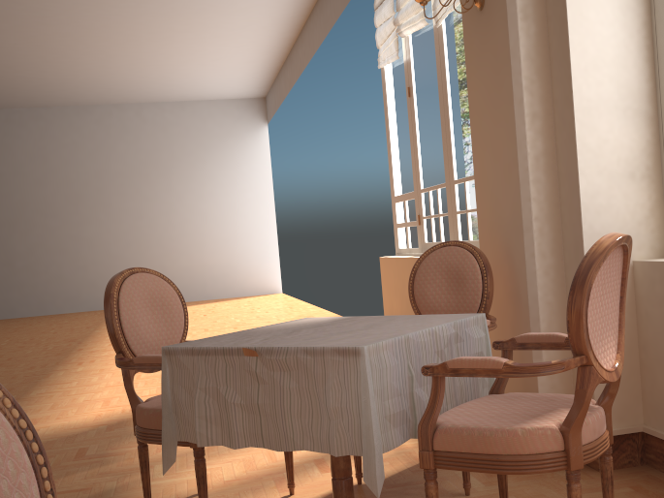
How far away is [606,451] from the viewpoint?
2.40 m

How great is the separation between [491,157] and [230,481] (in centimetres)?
177

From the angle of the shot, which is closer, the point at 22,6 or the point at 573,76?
the point at 573,76

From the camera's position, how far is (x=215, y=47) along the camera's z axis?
1307 centimetres

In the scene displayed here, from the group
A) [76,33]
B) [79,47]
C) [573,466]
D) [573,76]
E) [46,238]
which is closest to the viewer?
[573,466]

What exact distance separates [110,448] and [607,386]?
285cm

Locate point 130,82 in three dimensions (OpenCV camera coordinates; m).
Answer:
(-3.49, -2.88, 15.21)

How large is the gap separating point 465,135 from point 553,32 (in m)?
2.19

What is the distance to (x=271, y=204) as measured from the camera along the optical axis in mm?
17669

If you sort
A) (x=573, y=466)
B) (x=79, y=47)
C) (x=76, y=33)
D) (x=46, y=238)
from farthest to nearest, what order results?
1. (x=46, y=238)
2. (x=79, y=47)
3. (x=76, y=33)
4. (x=573, y=466)

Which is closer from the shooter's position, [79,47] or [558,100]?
[558,100]

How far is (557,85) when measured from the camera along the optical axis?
3.34 meters

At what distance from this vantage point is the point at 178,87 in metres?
16.0

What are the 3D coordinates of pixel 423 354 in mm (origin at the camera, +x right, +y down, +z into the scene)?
(274, 316, 2566)

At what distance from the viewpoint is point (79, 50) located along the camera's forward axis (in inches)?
499

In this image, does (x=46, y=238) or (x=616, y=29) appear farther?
(x=46, y=238)

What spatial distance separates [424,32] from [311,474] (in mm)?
3732

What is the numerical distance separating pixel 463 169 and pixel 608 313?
10.9 feet

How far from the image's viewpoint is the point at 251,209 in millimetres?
17595

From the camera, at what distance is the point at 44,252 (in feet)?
55.5

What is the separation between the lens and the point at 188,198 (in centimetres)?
1738

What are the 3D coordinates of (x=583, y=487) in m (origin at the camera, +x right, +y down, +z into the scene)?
(0.91, 0.87, 3.06)

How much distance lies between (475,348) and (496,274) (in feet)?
3.13
